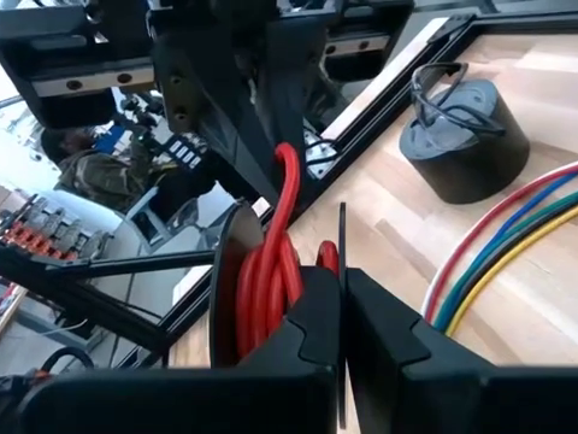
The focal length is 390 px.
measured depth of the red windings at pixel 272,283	0.11 m
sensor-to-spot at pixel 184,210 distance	2.51 m
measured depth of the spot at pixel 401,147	0.40 m
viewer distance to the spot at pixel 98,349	3.26 m
